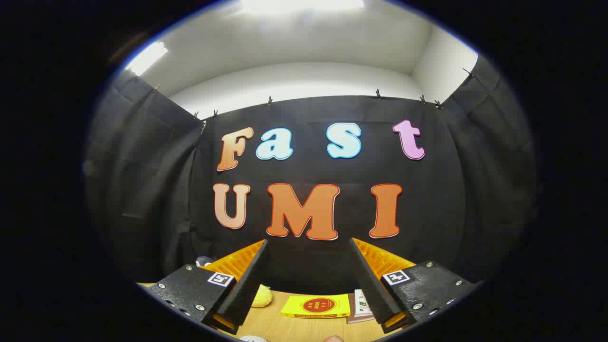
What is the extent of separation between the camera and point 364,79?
1.138 meters

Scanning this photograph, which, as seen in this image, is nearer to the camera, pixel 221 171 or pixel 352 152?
pixel 352 152

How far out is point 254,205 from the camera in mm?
788

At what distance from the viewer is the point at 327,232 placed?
2.226 ft

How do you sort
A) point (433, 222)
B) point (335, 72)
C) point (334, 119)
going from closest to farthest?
point (433, 222), point (334, 119), point (335, 72)

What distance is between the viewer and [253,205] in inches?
31.06

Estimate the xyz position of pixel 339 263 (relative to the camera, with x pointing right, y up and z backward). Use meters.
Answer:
(0.141, -0.471, -0.625)

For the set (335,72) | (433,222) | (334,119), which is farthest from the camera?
(335,72)

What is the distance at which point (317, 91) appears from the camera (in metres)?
1.105

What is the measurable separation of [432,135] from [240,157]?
117.4cm

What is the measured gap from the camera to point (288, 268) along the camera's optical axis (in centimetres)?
66.5

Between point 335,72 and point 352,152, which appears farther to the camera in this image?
point 335,72

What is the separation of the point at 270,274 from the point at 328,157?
0.782 meters

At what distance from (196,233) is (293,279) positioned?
0.753m

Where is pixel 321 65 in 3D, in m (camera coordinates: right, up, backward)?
(0.126, 1.338, -1.217)

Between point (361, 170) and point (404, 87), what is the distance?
4.405 feet

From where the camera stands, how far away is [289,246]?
2.284 feet

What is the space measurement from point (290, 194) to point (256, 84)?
1.272 metres

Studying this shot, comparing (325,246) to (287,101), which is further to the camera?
(287,101)

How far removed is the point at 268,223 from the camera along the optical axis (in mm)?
750

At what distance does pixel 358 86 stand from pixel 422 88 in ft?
2.963

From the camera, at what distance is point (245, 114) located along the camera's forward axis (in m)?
0.983

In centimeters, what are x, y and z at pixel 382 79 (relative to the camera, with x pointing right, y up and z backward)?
(76.3, 117.9, -118.5)
